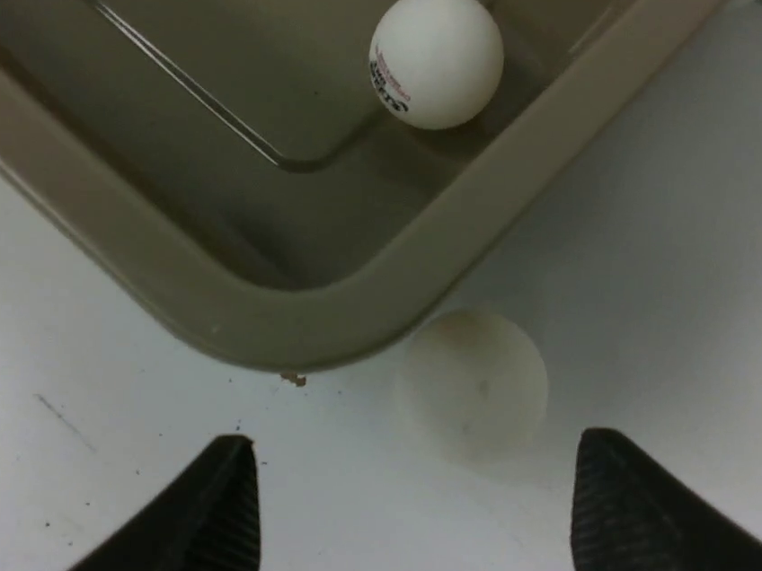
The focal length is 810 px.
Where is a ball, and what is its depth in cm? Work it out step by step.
Position in the image: (473, 384)
Edge pixels: (423, 438), (527, 334)
Span in pixels = √((527 − 423)² + (438 − 334)²) = 147 px
True span ≈ 3.9 cm
Depth = focal length × true span ÷ span in pixels = 810 × 3.9 ÷ 147 = 21.5 cm
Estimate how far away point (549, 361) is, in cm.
24.1
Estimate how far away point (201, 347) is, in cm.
14.2
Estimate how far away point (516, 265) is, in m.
0.251
